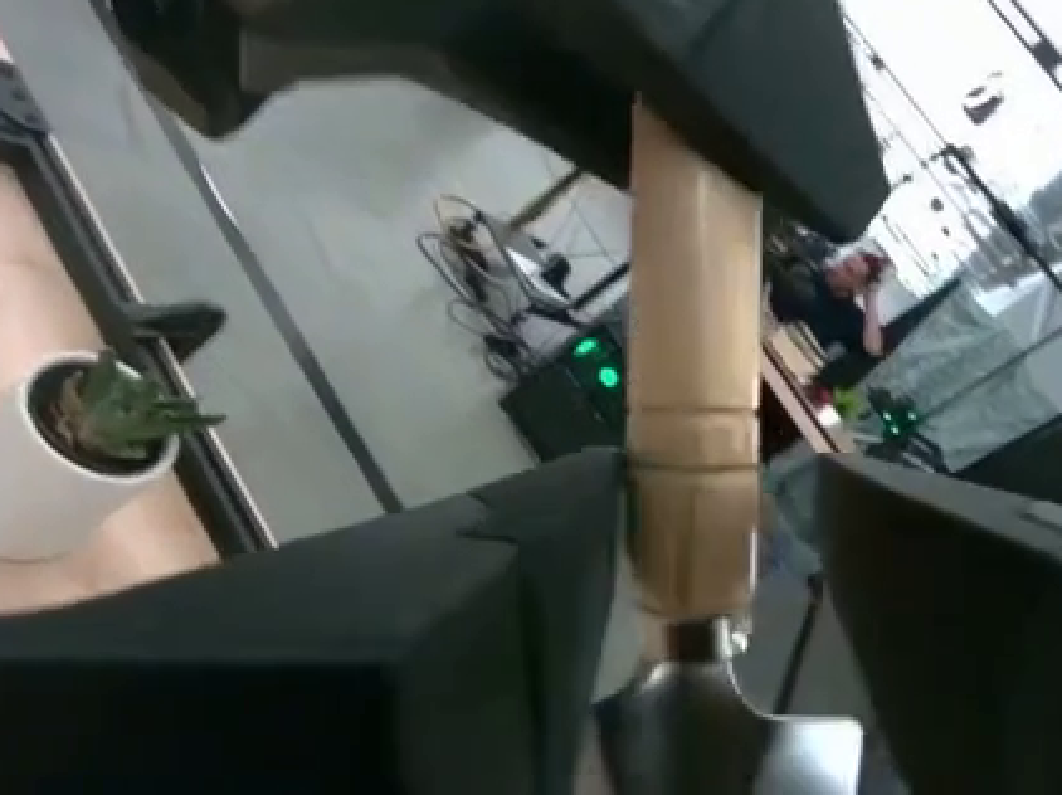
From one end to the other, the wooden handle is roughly 2.3 in.
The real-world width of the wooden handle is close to 0.6 in.
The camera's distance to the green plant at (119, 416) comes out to 15.6 in.
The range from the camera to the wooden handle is 4.0 in.
